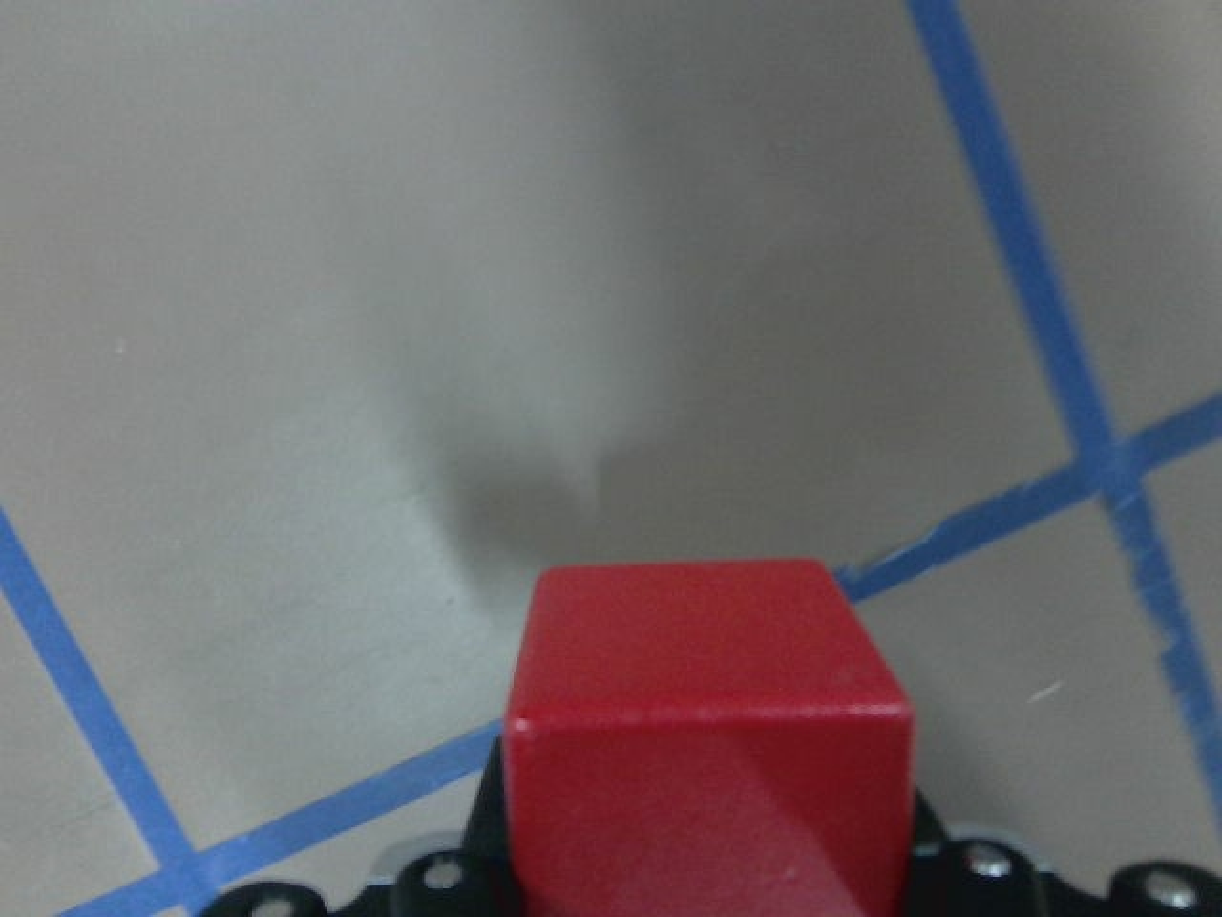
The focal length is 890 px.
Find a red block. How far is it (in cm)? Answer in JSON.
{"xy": [711, 721], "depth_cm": 10.5}
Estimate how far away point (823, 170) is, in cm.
19.3
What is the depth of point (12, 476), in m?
0.202
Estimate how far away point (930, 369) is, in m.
0.199
